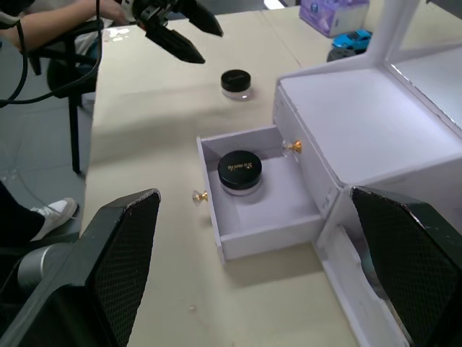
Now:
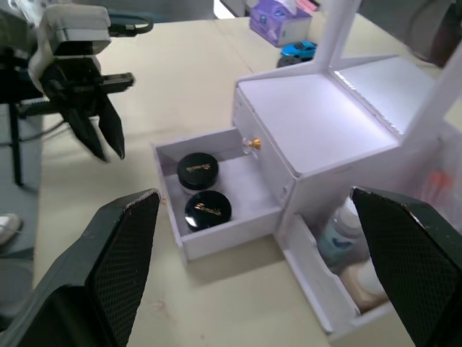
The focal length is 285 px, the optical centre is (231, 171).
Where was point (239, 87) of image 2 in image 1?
[280, 84]
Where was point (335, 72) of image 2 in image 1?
[392, 66]
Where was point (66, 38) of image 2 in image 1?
moved
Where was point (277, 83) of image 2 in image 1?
[324, 79]
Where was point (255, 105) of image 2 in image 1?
[298, 105]
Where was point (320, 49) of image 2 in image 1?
[375, 39]
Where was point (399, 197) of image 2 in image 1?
on the gripper
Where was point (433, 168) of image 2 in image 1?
out of view
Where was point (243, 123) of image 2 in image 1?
[284, 123]
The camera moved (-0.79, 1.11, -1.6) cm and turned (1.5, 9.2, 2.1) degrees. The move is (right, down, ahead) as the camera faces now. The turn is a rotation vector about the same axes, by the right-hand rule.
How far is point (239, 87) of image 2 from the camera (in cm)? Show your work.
Match in image 1: (280, 84)
Lens distortion: small
Corrected for the turn = (280, 84) rotated by (-1.5, -9.2, -2.1) degrees = (231, 92)
Disparity in x = 231 - 239 = -8 px, too small to triangulate
Depth by eye ≈ 33.7 cm
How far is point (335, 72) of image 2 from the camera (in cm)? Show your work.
Match in image 1: (392, 66)
Lens distortion: small
Corrected for the turn = (392, 66) rotated by (-1.5, -9.2, -2.1) degrees = (332, 77)
Disparity in y = 77 - 72 = 5 px, too small to triangulate
Depth by eye ≈ 36.1 cm
